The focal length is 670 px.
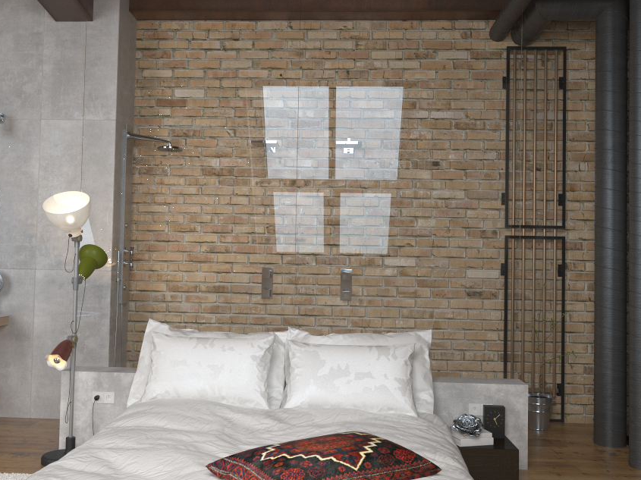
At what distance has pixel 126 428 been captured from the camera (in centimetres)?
314

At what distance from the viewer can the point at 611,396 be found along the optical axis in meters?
4.54

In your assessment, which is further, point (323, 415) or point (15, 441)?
point (15, 441)

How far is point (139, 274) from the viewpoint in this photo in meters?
4.32

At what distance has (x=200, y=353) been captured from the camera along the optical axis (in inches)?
146

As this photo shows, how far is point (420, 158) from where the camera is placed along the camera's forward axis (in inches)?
169

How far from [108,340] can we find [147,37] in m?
1.99

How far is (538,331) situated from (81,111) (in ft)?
12.6

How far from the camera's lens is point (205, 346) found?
3747mm

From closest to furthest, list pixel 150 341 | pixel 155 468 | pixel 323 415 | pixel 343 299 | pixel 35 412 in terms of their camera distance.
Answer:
pixel 155 468
pixel 323 415
pixel 150 341
pixel 343 299
pixel 35 412

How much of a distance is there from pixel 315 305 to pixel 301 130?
1.12 m

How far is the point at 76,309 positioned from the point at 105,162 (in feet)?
3.26

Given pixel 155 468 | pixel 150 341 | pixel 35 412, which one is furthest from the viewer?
pixel 35 412

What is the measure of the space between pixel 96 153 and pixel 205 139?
28.5 inches

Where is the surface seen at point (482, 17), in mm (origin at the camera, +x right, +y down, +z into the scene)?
(1027, -1418, 4302)

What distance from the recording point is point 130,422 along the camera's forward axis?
330cm

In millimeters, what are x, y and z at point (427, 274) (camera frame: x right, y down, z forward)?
(672, 220, 4251)

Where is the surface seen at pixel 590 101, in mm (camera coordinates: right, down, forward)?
(2113, -1087, 5317)

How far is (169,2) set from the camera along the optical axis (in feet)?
14.4

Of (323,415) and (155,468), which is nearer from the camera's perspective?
(155,468)

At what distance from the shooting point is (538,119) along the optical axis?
5.23m

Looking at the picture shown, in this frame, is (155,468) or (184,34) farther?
(184,34)

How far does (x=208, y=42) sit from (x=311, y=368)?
7.22 ft
